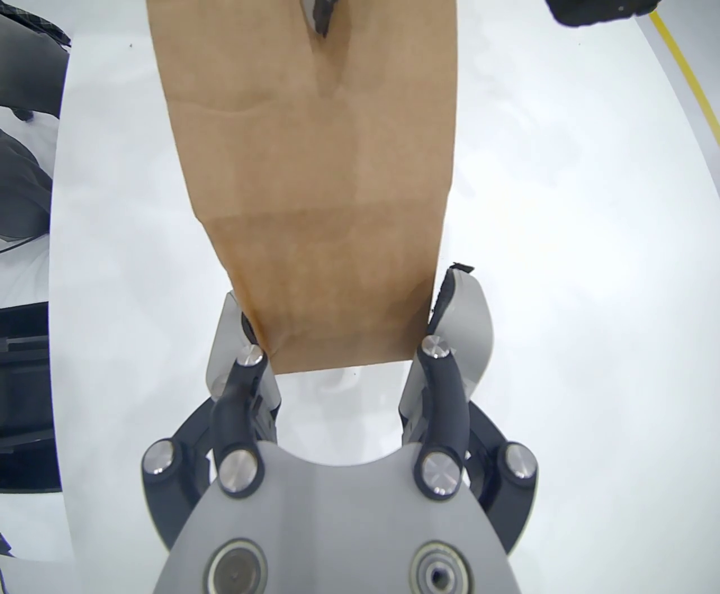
Operator: Judge whether the spot at <111, 194> lies more than 30 cm away from the camera.
Robot: nope
Operator: Which is the closer of the two, the spot at <55, 495> or the spot at <607, 94>? Reply in plain English.
Robot: Comparing how far the spot at <55, 495> and the spot at <607, 94> are from the camera, the nearer is the spot at <607, 94>.
Operator: Could you estimate how much farther the spot at <140, 278> is from the camera than the spot at <324, 295> in centimeters? Reply in plain English.
Robot: Behind the spot at <324, 295>, at a greater camera distance, sits the spot at <140, 278>, by 10.7 cm.
Operator: Determine whether the spot at <560, 538> is located at a distance greater than 10 cm from the camera.
Robot: yep
Operator: From this vantage point, how far off is the spot at <110, 418> in centimeters? Reply in plain English.
Robot: The picture puts the spot at <110, 418> at a depth of 19.3 cm.
Operator: How far from the spot at <55, 495> is the spot at <140, 278> in centimeters? Reply in plain English.
Robot: In the real scene, the spot at <140, 278> and the spot at <55, 495> are separated by 50.2 cm, point to point.
